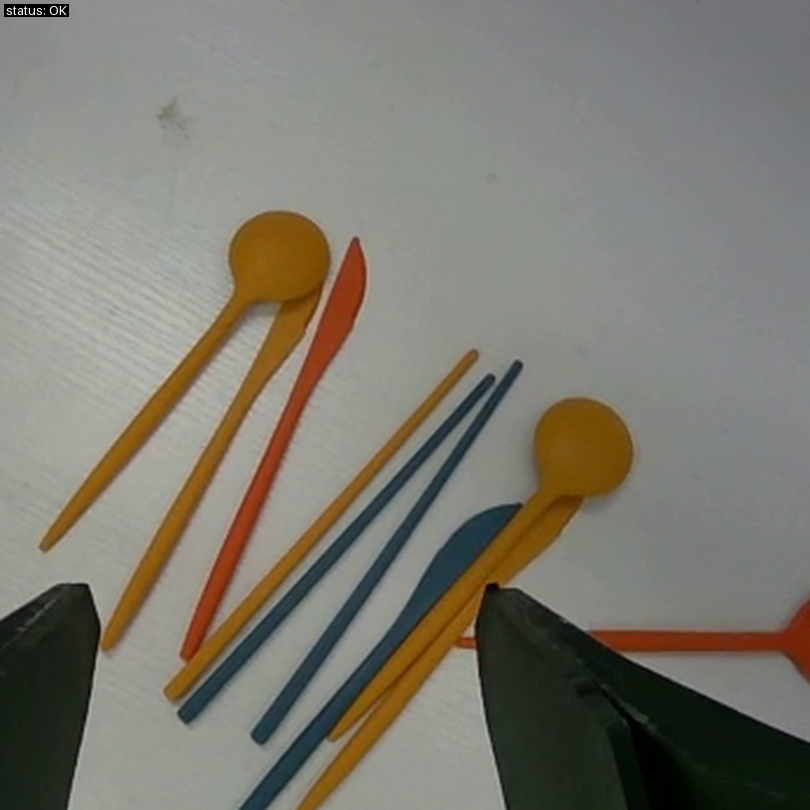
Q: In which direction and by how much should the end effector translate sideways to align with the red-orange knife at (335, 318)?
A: Right: 2.1 centimetres.
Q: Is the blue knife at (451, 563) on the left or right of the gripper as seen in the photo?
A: Right.
